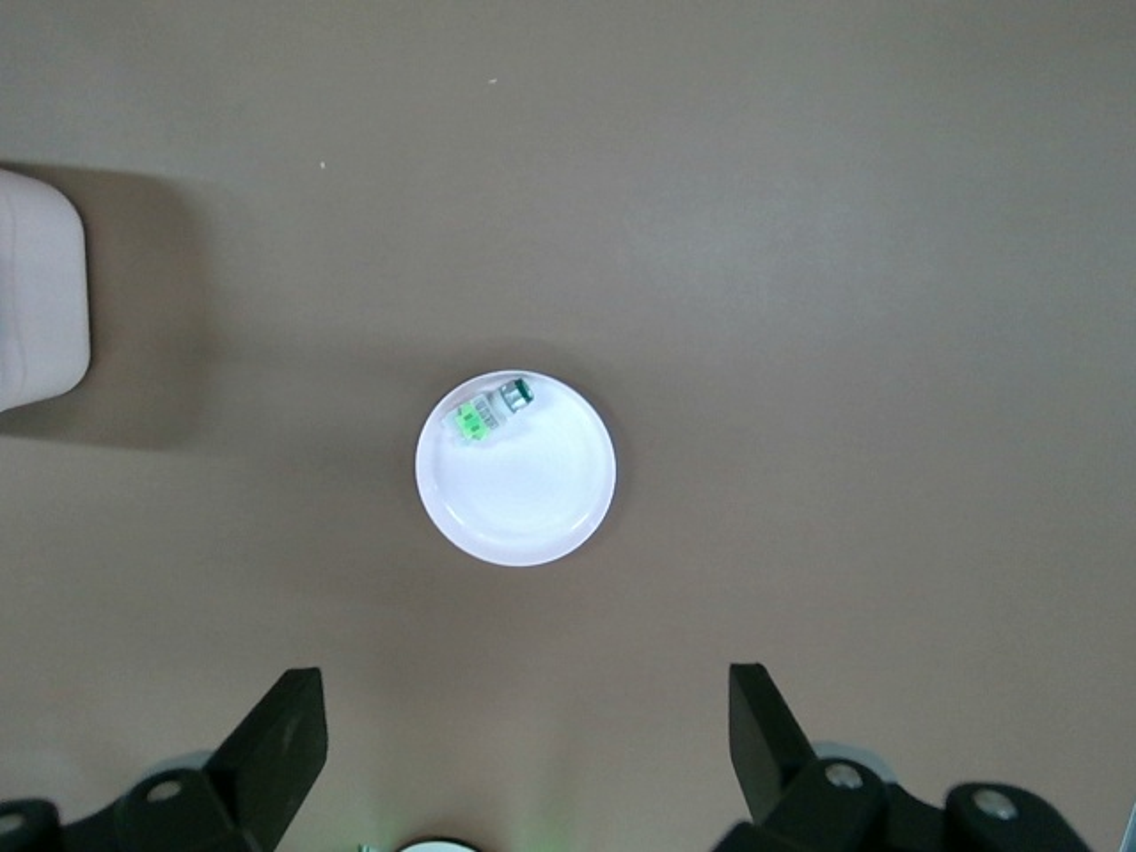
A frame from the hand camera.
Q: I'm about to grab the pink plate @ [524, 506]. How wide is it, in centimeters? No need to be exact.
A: 19 centimeters
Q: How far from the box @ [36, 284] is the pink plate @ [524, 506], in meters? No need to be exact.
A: 0.45 meters
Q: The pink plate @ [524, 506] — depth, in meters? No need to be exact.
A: The camera is 0.65 meters from the pink plate @ [524, 506].
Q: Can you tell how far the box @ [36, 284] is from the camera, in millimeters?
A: It's about 563 millimeters away.
